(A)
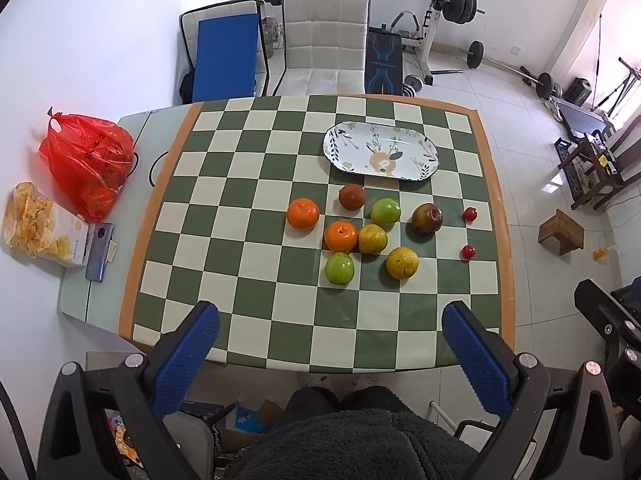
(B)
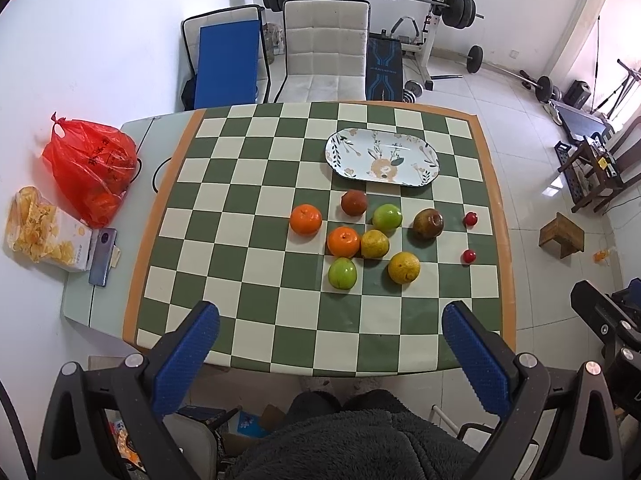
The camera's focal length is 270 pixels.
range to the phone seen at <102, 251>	53.3 centimeters
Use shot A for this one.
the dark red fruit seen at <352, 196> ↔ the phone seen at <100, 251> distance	65.9 centimeters
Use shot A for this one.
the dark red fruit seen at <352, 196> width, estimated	5.7 centimeters
